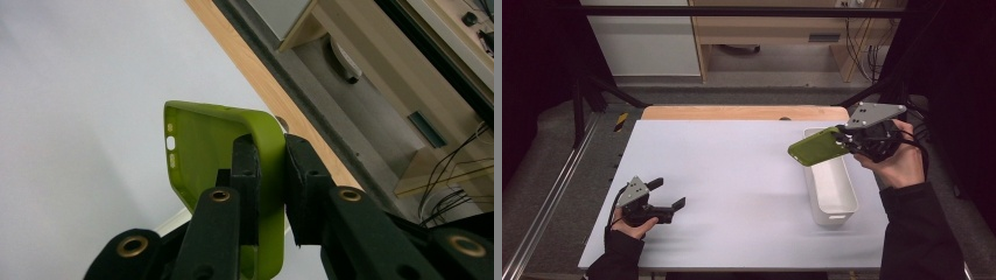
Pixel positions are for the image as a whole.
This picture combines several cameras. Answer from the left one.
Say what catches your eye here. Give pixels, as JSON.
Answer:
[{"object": "green phone case", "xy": [199, 145]}]

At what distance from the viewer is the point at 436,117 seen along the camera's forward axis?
1232 millimetres

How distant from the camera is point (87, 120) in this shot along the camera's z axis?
347mm

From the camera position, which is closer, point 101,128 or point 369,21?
point 101,128

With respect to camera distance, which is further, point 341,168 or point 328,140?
point 328,140

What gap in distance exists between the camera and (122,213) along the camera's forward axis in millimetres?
313

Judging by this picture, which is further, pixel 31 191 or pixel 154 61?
pixel 154 61

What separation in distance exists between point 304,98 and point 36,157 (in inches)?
57.19

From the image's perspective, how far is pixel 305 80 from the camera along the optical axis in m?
1.679

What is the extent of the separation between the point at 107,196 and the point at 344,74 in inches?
76.19

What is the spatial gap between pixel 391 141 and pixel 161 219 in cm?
183.2

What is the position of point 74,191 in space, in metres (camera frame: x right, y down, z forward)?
(-0.207, 0.061, 0.302)

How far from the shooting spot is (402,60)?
4.052 feet

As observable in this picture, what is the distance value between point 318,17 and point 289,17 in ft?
0.555

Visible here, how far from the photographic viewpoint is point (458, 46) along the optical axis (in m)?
1.040

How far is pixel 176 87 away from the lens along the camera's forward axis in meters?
0.436

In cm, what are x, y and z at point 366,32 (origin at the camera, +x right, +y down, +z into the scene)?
(61.6, -55.3, 129.5)

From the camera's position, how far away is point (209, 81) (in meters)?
0.474
